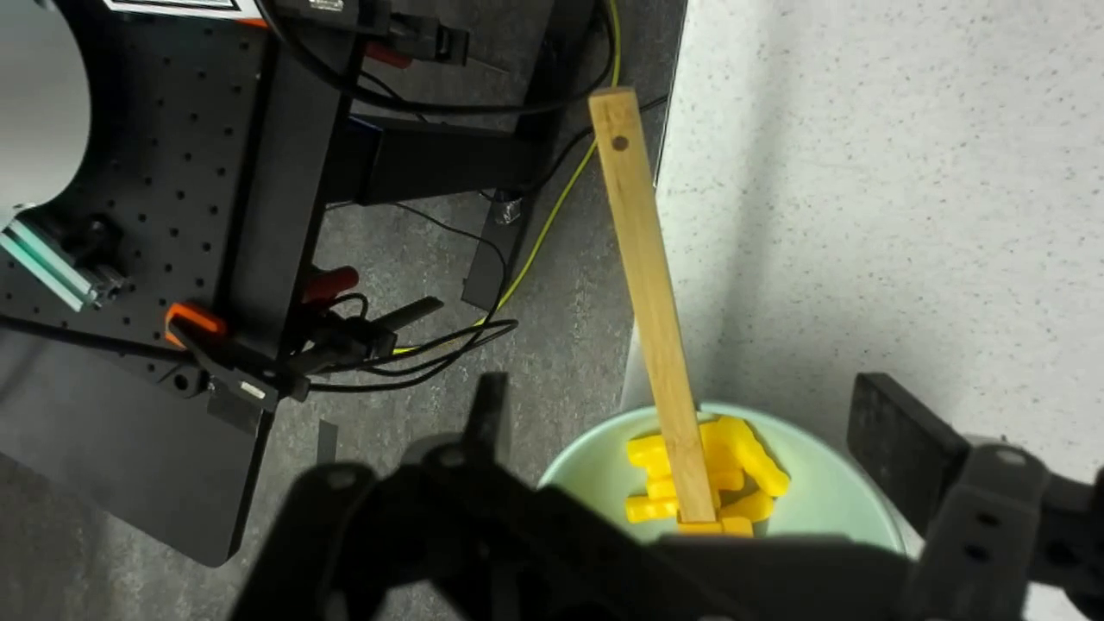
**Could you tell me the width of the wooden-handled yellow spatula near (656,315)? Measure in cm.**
That'd be about 1.6 cm.

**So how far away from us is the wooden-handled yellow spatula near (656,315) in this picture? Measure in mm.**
Approximately 239 mm.

